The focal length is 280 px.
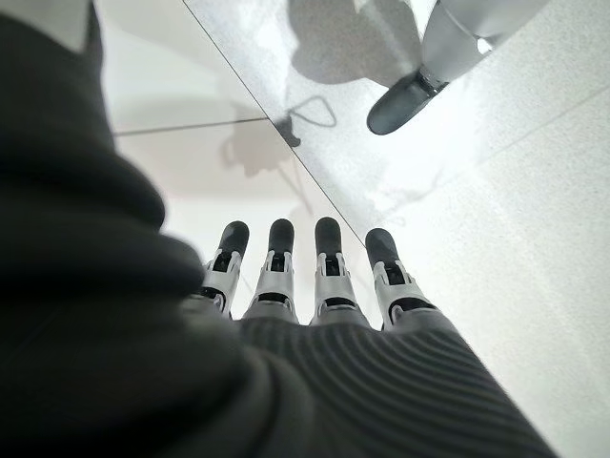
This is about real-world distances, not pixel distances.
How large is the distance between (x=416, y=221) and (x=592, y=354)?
0.467 m

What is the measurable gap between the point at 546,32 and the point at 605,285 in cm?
46.5

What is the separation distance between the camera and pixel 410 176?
534 millimetres

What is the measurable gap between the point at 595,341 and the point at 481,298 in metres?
0.242

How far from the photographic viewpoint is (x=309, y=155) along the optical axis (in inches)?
22.07

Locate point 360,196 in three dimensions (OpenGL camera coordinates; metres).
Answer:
(0.159, 0.070, -0.565)

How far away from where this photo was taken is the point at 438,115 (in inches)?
19.32

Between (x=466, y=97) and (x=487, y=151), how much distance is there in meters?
0.099

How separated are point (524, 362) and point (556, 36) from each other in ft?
2.042

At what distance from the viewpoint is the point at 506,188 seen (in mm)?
504

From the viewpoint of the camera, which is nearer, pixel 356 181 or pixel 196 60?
pixel 196 60

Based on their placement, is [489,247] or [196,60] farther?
[489,247]

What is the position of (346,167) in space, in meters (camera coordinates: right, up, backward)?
(0.128, 0.125, -0.553)

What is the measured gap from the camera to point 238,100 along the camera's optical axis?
41.3 centimetres

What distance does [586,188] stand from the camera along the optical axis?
473 millimetres

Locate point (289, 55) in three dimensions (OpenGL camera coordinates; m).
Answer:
(0.015, 0.314, -0.509)

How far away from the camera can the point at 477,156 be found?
0.497 meters

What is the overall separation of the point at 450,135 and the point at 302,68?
286 mm

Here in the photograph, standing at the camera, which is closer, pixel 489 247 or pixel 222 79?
pixel 222 79

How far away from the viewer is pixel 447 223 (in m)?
0.549

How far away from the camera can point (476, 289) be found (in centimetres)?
58.1
